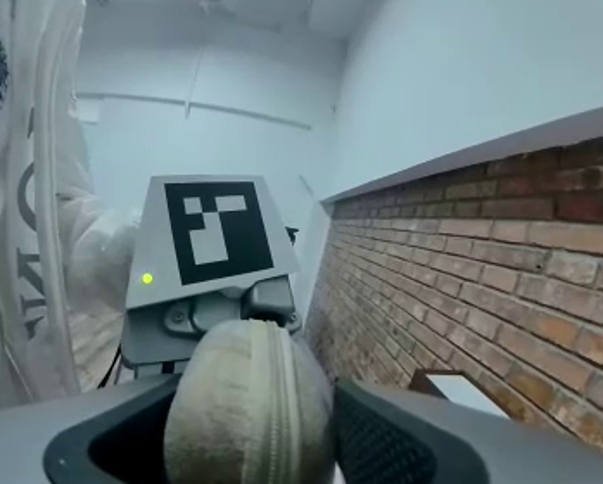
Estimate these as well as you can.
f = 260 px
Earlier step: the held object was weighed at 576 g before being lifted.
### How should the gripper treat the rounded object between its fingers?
Hold it gently but securely.

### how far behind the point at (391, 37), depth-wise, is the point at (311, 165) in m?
1.23 m.

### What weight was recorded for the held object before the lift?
576 g

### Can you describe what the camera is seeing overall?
A gripper is holding a rounded, light-coloured object with a zipper-like strip running along it. Behind it is a grey device carrying a black and white square marker. There is a brick wall on the right, clear plastic sheeting on the left and pale walls above.

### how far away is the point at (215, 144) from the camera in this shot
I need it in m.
2.24 m.

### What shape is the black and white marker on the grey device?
The marker is square, though it looks tilted from this angle.

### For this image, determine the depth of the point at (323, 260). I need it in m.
2.31 m.

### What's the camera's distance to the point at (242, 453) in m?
0.07 m.

